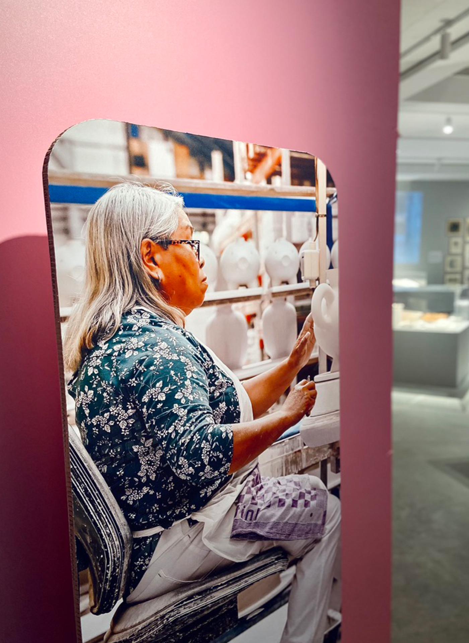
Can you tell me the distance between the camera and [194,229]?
1.00 meters

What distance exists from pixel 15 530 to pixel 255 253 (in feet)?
2.37

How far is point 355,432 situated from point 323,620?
1.79 feet

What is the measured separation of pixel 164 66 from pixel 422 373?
22.3 feet

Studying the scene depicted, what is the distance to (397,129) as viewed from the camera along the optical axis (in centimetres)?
159

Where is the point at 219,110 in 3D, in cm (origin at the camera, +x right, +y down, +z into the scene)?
(-3, -47, 115)

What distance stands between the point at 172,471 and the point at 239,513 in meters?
0.24

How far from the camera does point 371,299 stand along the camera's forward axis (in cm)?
163

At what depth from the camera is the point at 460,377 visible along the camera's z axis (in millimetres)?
6984

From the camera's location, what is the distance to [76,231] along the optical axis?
0.84m

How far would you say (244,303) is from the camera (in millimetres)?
1109

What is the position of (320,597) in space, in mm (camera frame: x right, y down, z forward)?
(229, 736, 1371)

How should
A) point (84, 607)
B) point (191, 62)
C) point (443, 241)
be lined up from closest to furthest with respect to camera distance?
point (84, 607)
point (191, 62)
point (443, 241)

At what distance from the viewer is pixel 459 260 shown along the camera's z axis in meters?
10.5

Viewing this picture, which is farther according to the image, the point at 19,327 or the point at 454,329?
the point at 454,329

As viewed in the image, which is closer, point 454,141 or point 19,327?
point 19,327

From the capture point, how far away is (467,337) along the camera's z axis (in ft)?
23.1

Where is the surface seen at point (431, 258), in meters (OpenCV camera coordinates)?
(4.10, -1.31, 10.69)

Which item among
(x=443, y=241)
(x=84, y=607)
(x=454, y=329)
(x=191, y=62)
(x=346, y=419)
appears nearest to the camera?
(x=84, y=607)

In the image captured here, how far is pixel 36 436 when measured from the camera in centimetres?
97

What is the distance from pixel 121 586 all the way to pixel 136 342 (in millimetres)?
451

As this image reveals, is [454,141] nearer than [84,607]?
No

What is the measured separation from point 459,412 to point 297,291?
573 centimetres
